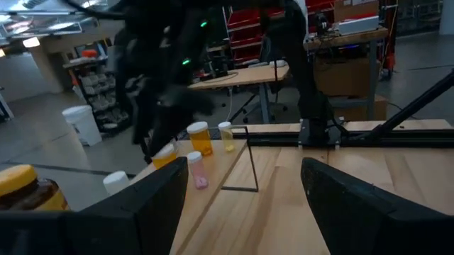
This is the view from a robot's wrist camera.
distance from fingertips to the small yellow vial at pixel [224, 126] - 368 mm.
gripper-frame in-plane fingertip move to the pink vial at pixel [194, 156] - Left: 66 mm; down: 114 mm.
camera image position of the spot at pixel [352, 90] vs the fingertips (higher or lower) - Higher.
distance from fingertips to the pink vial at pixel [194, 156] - 276 mm.
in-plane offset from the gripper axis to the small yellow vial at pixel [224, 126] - Left: 19 mm; down: 101 mm.
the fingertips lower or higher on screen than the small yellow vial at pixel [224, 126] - Lower.
